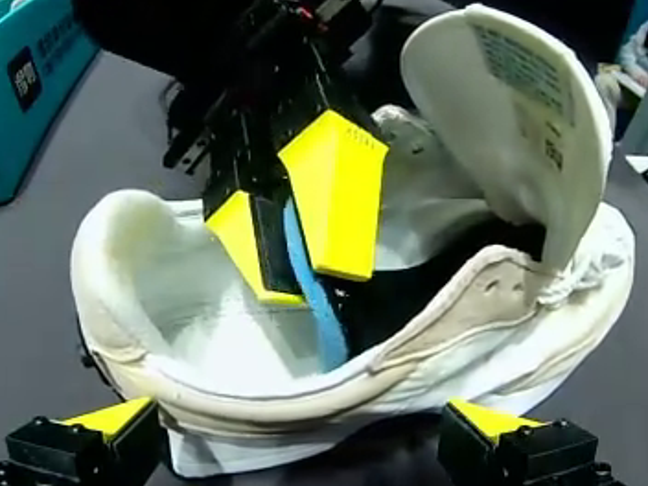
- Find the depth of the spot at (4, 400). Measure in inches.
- That's 6.2in.
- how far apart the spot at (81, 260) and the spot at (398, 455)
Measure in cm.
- They're about 15.4cm apart.
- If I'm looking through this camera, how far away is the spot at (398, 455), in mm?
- Looks like 159mm.
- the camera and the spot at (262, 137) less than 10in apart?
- Yes.
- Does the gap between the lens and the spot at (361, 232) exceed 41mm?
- Yes.
